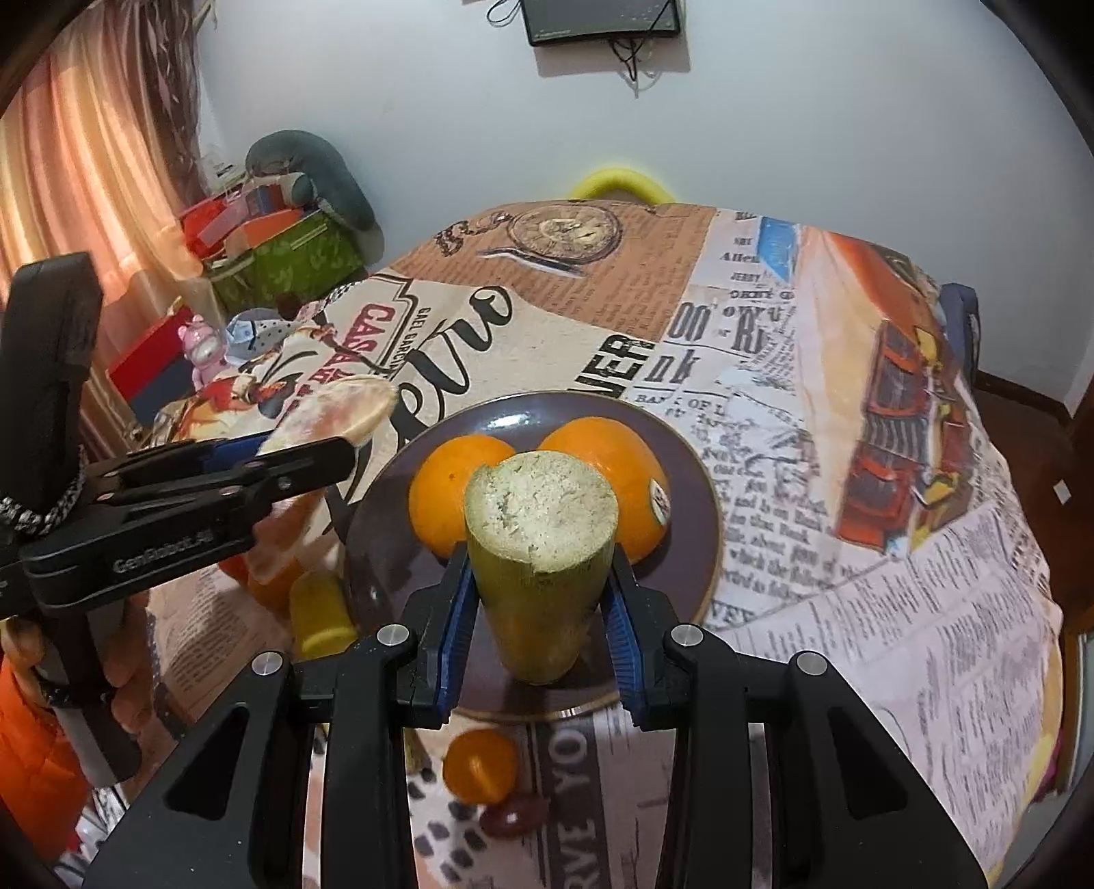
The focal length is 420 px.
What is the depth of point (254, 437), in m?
0.171
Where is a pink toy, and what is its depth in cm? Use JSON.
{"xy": [203, 344], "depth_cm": 68.5}
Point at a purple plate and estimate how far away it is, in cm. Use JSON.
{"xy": [389, 563], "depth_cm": 21.4}
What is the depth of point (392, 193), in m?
1.229
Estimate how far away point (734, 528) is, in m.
0.196
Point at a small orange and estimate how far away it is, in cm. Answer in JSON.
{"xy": [438, 485], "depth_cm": 19.2}
